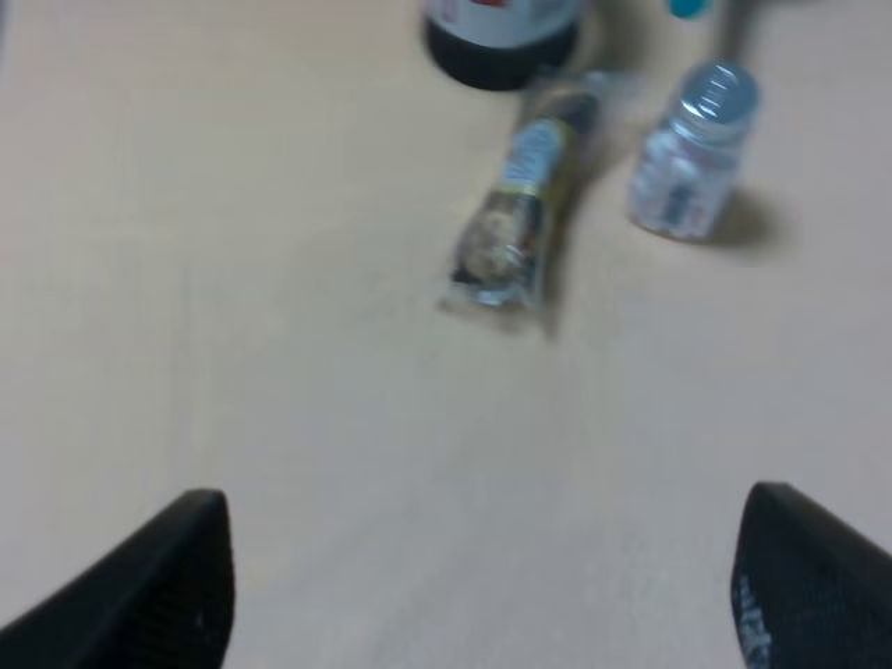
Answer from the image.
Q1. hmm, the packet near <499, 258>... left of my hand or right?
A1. The answer is right.

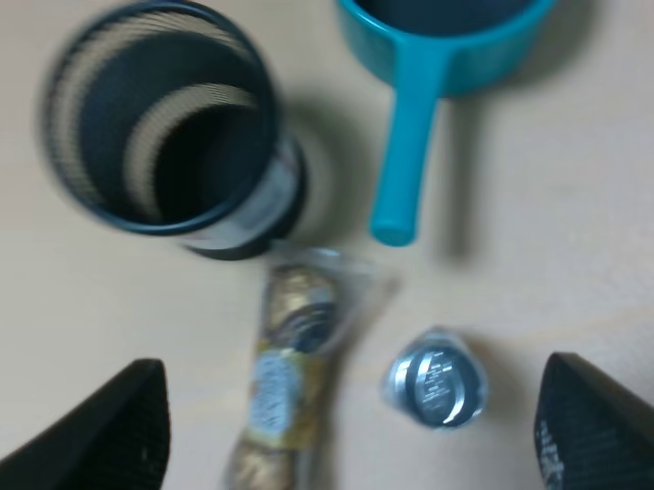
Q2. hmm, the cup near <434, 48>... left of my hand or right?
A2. The answer is right.

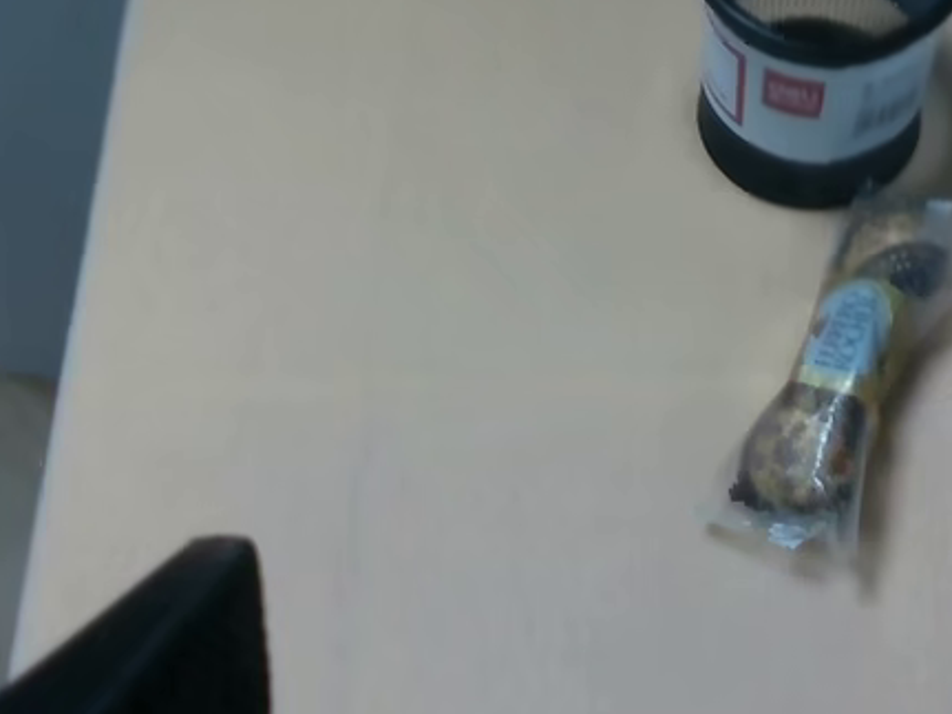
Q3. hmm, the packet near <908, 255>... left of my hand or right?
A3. The answer is right.

